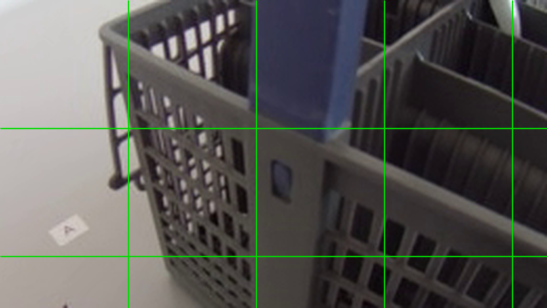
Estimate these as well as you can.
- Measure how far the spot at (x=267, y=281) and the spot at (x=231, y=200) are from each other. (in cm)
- around 2.4 centimeters
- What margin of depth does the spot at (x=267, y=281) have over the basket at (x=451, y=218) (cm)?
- around 5.1 centimeters
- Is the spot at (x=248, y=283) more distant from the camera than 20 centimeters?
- no
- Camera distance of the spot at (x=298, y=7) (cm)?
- around 8.0 centimeters
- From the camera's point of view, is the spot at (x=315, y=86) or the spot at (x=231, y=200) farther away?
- the spot at (x=231, y=200)
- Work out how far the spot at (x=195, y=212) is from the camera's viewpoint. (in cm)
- around 14.0 centimeters
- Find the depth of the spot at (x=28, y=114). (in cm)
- around 30.9 centimeters
